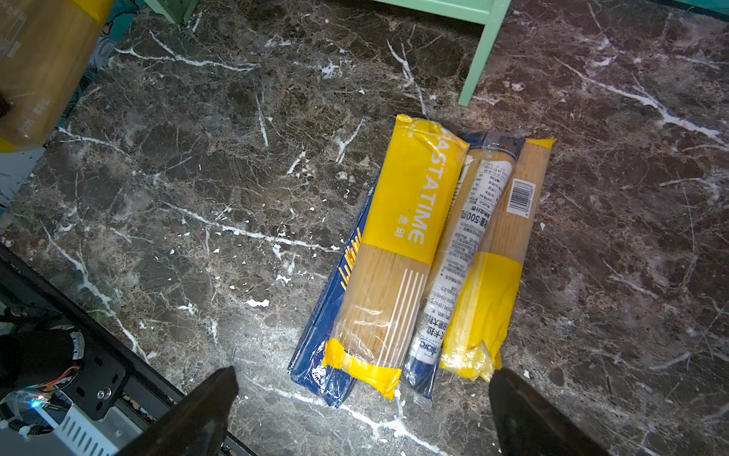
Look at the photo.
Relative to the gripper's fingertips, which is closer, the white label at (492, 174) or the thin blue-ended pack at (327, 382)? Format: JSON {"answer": "thin blue-ended pack"}
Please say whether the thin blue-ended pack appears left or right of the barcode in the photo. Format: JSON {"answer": "left"}
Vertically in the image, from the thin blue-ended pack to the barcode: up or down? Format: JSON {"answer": "up"}
